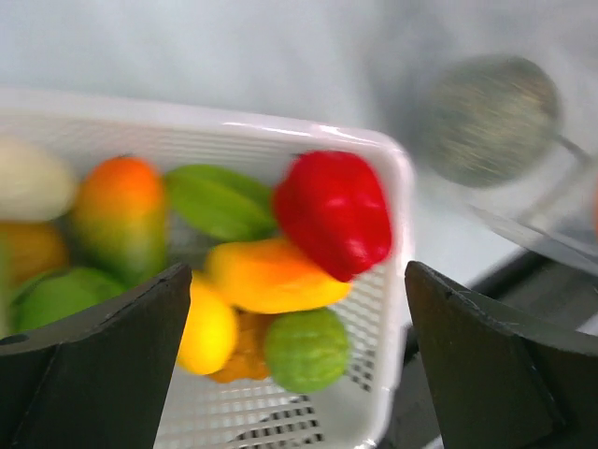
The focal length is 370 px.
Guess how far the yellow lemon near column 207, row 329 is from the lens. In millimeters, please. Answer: About 276 mm
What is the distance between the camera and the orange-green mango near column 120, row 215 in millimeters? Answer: About 254 mm
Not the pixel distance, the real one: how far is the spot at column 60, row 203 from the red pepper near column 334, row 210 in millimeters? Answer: About 183 mm
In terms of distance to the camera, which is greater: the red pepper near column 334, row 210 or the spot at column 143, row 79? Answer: The spot at column 143, row 79
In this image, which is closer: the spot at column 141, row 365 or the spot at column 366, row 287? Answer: The spot at column 141, row 365
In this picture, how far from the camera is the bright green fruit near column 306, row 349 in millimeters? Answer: About 282 mm
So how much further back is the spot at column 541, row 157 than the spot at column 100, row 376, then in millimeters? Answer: About 230 mm
